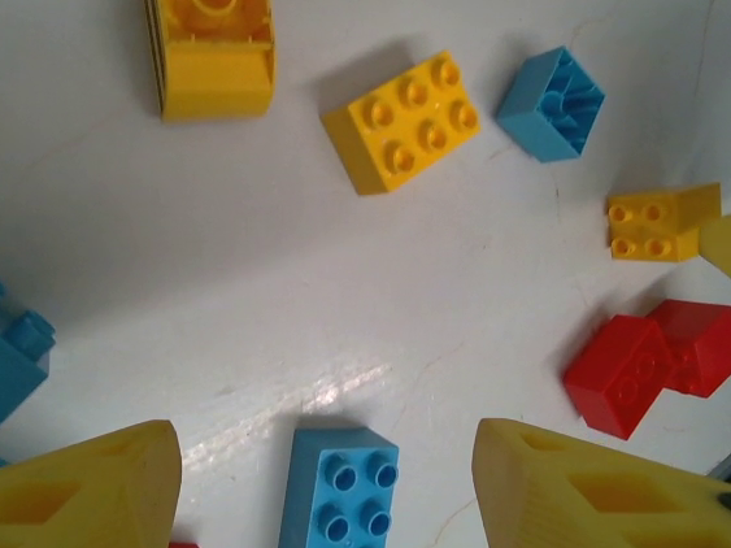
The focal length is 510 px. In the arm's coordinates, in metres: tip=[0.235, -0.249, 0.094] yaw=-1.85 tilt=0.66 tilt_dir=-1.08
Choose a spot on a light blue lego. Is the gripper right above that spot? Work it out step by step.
Light blue lego: pixel (344, 470)
Spot straight below the gripper: (206, 366)
Gap right in the picture ~ 0.039 m
Gap up in the picture ~ -0.035 m
Picture right, in the arm's axes = (cos(yaw), sin(yaw)) = (cos(-1.85), sin(-1.85)) = (-0.276, -0.961)
Picture up, in the arm's axes = (-sin(yaw), cos(yaw)) = (0.961, -0.276)
Move = gap right * picture right + gap up * picture up = 0.039 * (-0.276, -0.961) + (-0.035) * (0.961, -0.276) = (-0.044, -0.028) m
Target = tip + move = (0.235, -0.249) + (-0.044, -0.028) = (0.191, -0.277) m
Length of the move = sqrt((-0.044)**2 + (-0.028)**2) = 0.052 m
Lined up (within 0.02 m)? 0.052 >= 0.02, so no
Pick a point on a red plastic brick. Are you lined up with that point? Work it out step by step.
Red plastic brick: pixel (616, 379)
Spot straight below the gripper: (206, 366)
Gap right in the picture ~ 0.176 m
Gap up in the picture ~ -0.021 m
Picture right, in the arm's axes = (cos(yaw), sin(yaw)) = (cos(-1.85), sin(-1.85)) = (-0.276, -0.961)
Picture up, in the arm's axes = (-sin(yaw), cos(yaw)) = (0.961, -0.276)
Move = gap right * picture right + gap up * picture up = 0.176 * (-0.276, -0.961) + (-0.021) * (0.961, -0.276) = (-0.069, -0.163) m
Target = tip + move = (0.235, -0.249) + (-0.069, -0.163) = (0.166, -0.412) m
Length of the move = sqrt((-0.069)**2 + (-0.163)**2) = 0.177 m
Lined up (within 0.02 m)? 0.177 >= 0.02, so no
